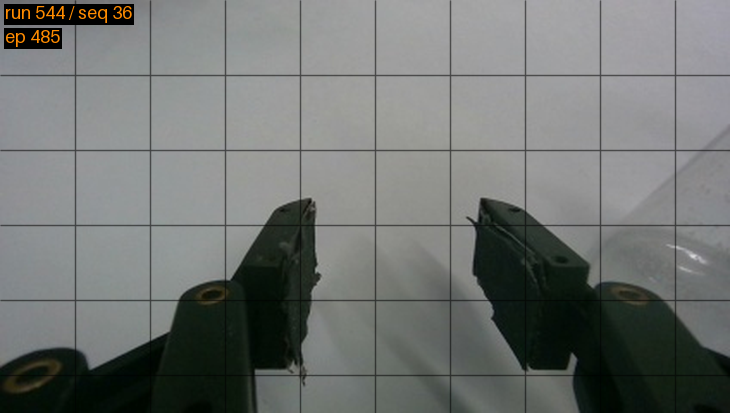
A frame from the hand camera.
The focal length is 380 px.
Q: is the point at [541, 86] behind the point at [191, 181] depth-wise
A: Yes
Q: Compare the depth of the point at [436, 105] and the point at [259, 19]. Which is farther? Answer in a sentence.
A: I'd go with the point at [259, 19].
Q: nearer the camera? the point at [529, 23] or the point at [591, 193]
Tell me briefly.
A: Looks like the point at [591, 193].
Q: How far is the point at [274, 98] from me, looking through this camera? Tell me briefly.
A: Close to 16.6 cm.
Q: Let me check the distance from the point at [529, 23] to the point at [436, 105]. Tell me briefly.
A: Somewhere around 10.1 cm.
